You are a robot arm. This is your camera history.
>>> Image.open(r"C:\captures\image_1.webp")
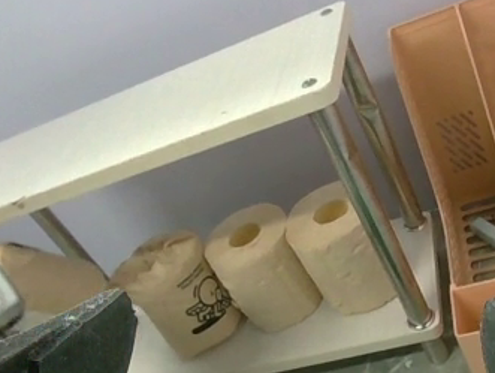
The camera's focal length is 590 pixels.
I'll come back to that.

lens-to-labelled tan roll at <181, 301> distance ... 66.1 cm
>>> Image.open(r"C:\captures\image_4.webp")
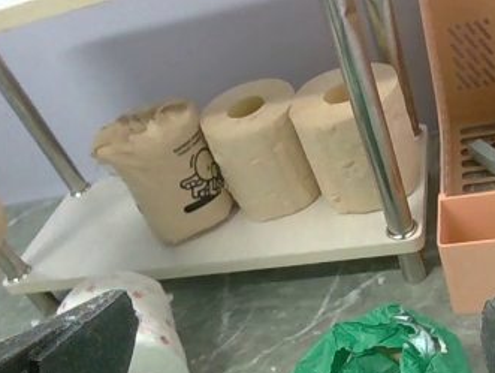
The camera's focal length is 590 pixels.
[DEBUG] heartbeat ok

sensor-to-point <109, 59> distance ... 85.5 cm
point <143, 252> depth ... 67.1 cm
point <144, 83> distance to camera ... 86.4 cm
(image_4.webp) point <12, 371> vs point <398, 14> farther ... point <398, 14>
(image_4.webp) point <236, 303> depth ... 64.3 cm
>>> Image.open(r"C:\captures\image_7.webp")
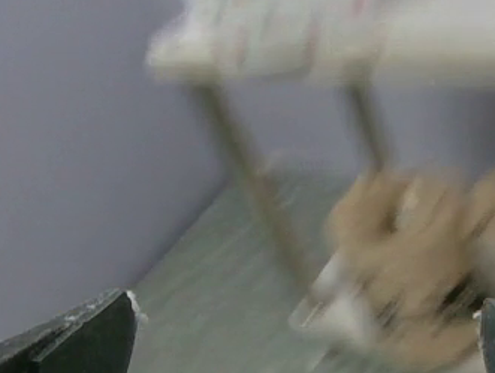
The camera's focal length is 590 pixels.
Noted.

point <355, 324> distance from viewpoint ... 52.8 cm
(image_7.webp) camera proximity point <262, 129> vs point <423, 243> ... point <423, 243>
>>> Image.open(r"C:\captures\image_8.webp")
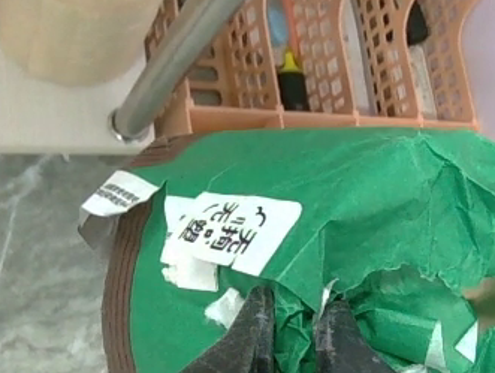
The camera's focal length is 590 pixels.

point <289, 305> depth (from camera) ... 12.0 cm
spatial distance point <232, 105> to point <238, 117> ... 6.8 cm
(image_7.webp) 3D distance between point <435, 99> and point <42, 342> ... 63.5 cm
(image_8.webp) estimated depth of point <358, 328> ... 11.2 cm
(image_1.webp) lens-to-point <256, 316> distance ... 68.4 cm
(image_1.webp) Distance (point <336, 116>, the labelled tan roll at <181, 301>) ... 30.2 cm
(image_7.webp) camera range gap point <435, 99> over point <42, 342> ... 56.6 cm
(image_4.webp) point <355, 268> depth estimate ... 61.5 cm
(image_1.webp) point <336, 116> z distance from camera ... 47.1 cm
